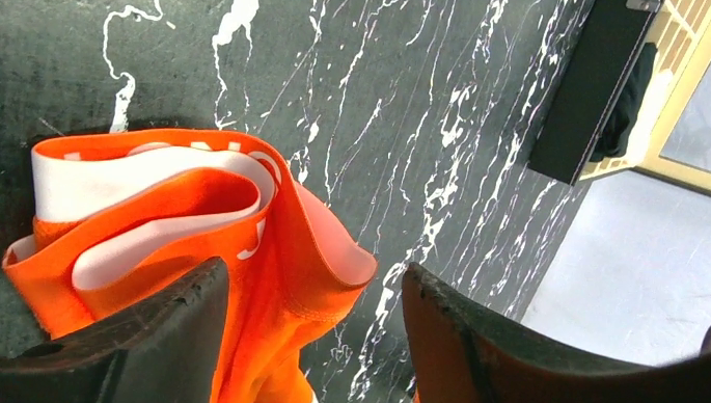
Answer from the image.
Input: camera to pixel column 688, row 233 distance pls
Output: 70.9 centimeters
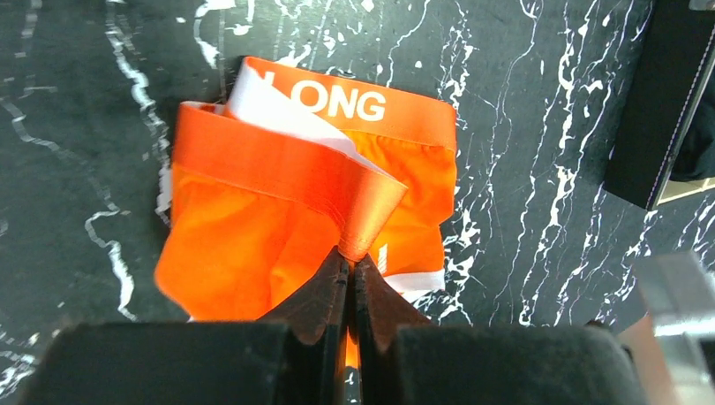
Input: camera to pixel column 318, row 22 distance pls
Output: 20.9 centimeters
